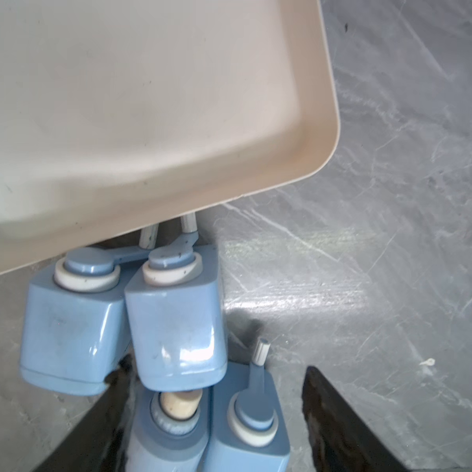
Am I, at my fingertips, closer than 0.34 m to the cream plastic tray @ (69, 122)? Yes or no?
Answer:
yes
